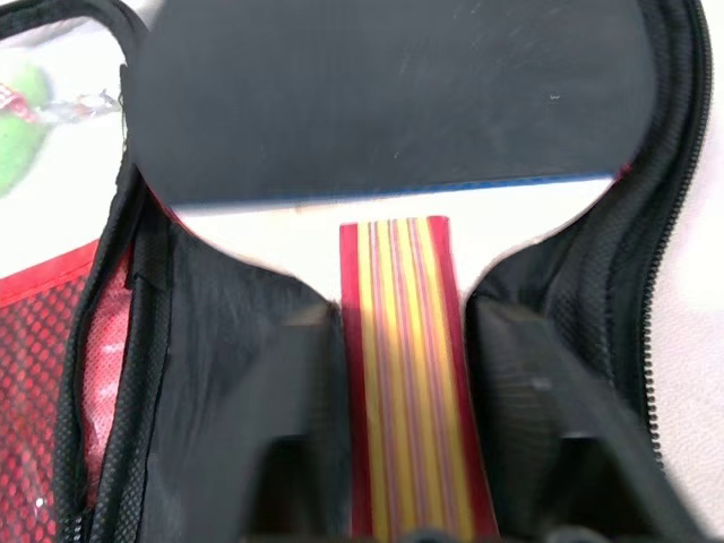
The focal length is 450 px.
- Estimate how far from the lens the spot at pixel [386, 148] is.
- about 0.11 m
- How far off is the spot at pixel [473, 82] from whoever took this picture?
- about 0.11 m
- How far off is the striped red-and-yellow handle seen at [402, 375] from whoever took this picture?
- about 0.08 m
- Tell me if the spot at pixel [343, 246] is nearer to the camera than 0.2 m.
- yep
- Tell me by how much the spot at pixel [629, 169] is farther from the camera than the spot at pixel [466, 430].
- about 0.03 m
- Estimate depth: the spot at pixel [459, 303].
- about 0.09 m
